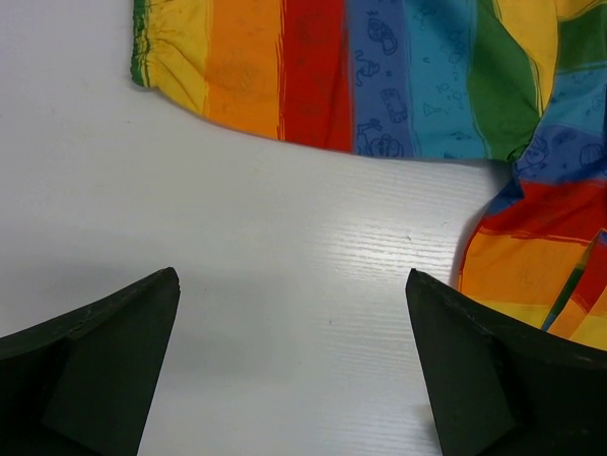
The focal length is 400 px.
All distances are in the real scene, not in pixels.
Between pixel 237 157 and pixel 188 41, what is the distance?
9.5 cm

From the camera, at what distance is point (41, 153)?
0.993 feet

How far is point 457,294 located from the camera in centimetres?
11.3

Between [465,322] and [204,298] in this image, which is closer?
[465,322]

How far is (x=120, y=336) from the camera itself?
104mm

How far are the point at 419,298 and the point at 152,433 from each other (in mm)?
256

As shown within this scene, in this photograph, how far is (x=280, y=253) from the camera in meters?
0.312

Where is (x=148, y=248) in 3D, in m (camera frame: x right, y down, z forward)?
(-0.118, 0.015, 0.304)

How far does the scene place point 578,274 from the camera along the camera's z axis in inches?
12.65

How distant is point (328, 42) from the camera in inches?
12.75

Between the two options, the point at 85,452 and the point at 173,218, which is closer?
the point at 85,452

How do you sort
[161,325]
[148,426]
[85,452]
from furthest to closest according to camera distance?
[148,426], [161,325], [85,452]

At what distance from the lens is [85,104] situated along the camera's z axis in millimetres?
308

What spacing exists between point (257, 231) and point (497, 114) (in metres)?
0.223

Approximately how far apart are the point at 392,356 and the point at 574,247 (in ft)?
0.586

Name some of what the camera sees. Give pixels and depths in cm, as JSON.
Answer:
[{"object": "cuff", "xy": [143, 36], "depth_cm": 29.9}, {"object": "striped sleeve", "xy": [336, 66], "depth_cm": 32.2}]

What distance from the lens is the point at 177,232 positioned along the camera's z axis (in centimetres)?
30.7

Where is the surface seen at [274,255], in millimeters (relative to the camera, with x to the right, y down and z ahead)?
(-22, 21, 312)
